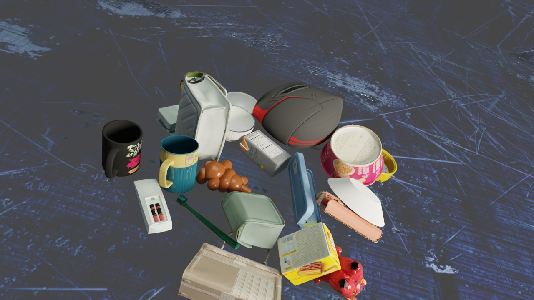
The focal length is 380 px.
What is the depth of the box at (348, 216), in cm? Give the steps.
Opposite edges: (316, 195), (381, 238)
Actual size: about 18.2 cm
Size in the image = sqrt((381 - 316)^2 + (238 - 195)^2) = 78 px
Distance from the camera = focal length * actual size / size in the image = 380 * 18.2 / 78 = 88.7 cm
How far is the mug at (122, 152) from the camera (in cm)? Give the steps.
Opposite edges: (122, 119), (122, 176)
Actual size: about 12.5 cm
Size in the image = 176 - 119 = 57 px
Distance from the camera = focal length * actual size / size in the image = 380 * 12.5 / 57 = 83.3 cm
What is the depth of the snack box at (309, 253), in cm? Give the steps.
Opposite edges: (280, 264), (334, 244)
Actual size: about 11.7 cm
Size in the image = sqrt((334 - 280)^2 + (264 - 244)^2) = 58 px
Distance from the camera = focal length * actual size / size in the image = 380 * 11.7 / 58 = 76.7 cm
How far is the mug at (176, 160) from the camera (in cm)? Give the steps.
Opposite edges: (179, 134), (177, 193)
Actual size: about 12.9 cm
Size in the image = sqrt((179 - 177)^2 + (193 - 134)^2) = 59 px
Distance from the camera = focal length * actual size / size in the image = 380 * 12.9 / 59 = 83.1 cm
